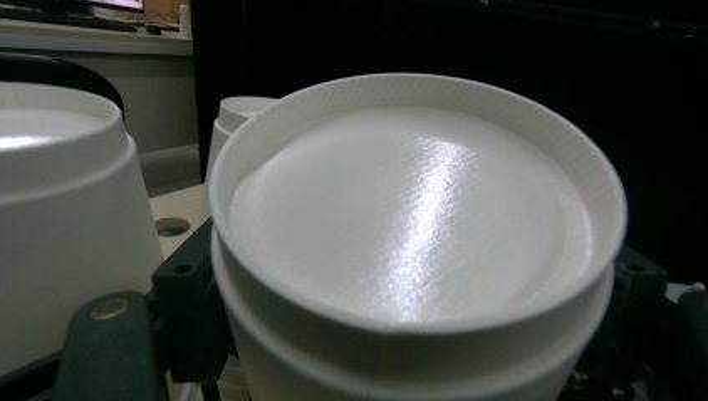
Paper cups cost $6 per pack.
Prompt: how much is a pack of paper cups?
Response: A pack of paper cups costs $6.

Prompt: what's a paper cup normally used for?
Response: holding drinks

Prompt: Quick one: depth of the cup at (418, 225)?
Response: 8.2 centimetres

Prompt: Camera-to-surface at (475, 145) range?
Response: 10.0 centimetres

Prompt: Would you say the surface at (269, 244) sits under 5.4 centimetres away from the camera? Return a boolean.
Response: false

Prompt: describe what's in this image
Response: An upside-down white cup sits between dark gripper jaws, with more upside-down white cups nearby and a desk in the background.

